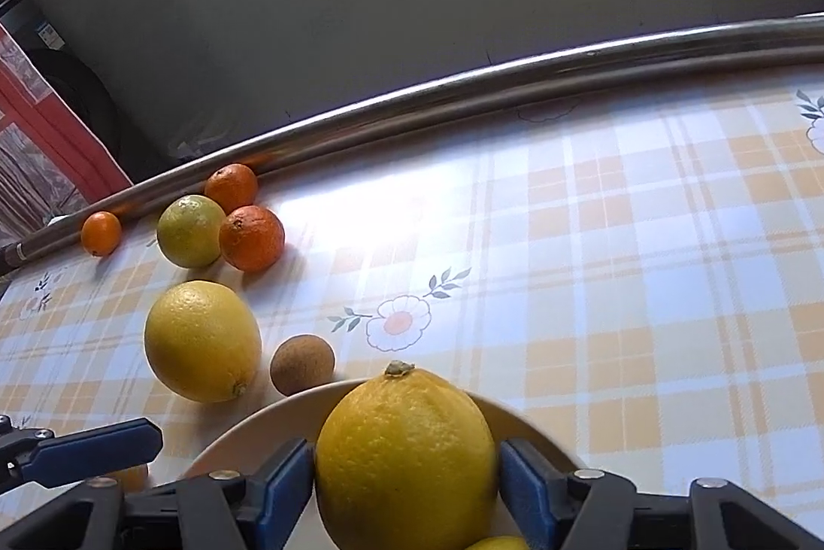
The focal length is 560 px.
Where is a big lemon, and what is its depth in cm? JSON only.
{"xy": [406, 454], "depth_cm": 11.6}
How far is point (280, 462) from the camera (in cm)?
11.5
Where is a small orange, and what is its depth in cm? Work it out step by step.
Pixel: (252, 233)
Edge pixels: (251, 205), (251, 271)
Apparent size = 271 - 205 = 66 px
Real size: about 3.8 cm
Depth = focal length * real size / apparent size = 560 * 3.8 / 66 = 32.2 cm
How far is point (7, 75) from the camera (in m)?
0.748
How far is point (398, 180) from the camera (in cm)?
32.1
